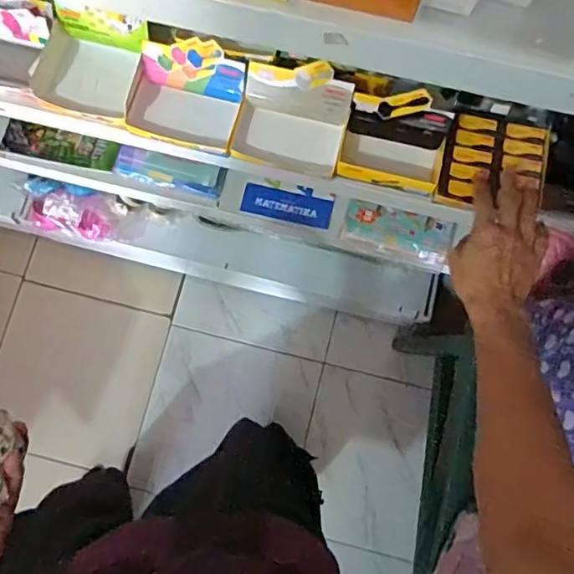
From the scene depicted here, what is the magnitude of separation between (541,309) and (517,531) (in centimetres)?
45.1

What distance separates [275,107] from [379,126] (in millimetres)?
137

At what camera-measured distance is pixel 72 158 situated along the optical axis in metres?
1.006

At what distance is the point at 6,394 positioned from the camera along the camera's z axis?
136.8 centimetres

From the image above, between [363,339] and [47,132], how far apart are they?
2.734 feet

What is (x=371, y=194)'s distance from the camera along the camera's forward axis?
3.038ft

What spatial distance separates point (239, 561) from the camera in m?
0.525

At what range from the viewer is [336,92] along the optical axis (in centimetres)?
67.8

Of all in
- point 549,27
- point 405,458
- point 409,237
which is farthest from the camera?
point 405,458

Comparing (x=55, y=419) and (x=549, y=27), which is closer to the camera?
(x=549, y=27)

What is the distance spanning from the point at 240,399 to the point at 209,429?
4.08 inches

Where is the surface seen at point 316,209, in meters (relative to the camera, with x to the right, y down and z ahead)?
(0.052, -0.136, 0.964)

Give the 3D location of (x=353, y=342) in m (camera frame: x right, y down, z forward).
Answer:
(0.166, 0.139, 1.365)

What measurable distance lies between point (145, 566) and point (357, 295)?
838 mm

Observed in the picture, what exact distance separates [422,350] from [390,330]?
9.1 cm

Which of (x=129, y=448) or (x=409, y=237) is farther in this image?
(x=129, y=448)

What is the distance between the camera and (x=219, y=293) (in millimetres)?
1370

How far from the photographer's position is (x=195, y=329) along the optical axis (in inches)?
54.16

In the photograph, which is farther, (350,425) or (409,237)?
(350,425)

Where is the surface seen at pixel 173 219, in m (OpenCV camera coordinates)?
(-0.253, -0.150, 1.222)

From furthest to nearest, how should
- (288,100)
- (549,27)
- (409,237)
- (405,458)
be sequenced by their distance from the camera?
(405,458) → (409,237) → (288,100) → (549,27)

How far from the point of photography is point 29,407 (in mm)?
1360

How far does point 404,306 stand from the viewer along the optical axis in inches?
47.50
